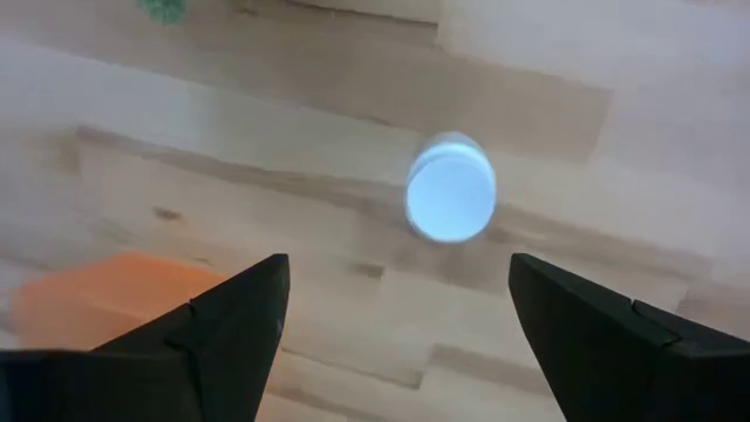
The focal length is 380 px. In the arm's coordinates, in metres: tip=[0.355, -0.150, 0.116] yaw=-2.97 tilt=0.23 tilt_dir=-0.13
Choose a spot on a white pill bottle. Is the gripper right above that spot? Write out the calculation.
White pill bottle: at (451, 183)
Where the gripper would land: (425, 219)
Gap right in the picture ≈ 0.010 m
Gap up in the picture ≈ 0.015 m
Picture right, in the arm's axes = (cos(yaw), sin(yaw)) = (cos(-2.97), sin(-2.97)) = (-0.985, -0.171)
Picture up, in the arm's axes = (-sin(yaw), cos(yaw)) = (0.171, -0.985)
Move = gap right · picture right + gap up · picture up = 0.010 · (-0.985, -0.171) + 0.015 · (0.171, -0.985) = (-0.007, -0.016) m
New position = tip + move = (0.355, -0.150) + (-0.007, -0.016) = (0.348, -0.166) m
Length of the move = √((-0.007)² + (-0.016)²) = 0.017 m
Lined up (within 0.02 m)? 0.017 < 0.02, so yes
